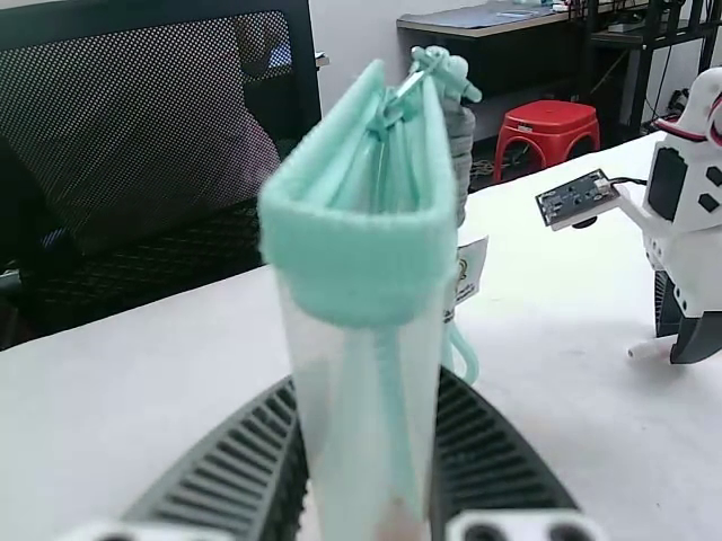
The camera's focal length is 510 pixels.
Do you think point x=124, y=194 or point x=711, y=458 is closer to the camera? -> point x=711, y=458
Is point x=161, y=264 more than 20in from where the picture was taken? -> Yes.
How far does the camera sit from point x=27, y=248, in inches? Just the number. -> 24.6
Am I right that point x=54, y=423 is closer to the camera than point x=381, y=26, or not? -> Yes.
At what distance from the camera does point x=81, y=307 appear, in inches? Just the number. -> 26.4
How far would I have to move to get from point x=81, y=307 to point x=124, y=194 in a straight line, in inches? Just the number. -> 6.5
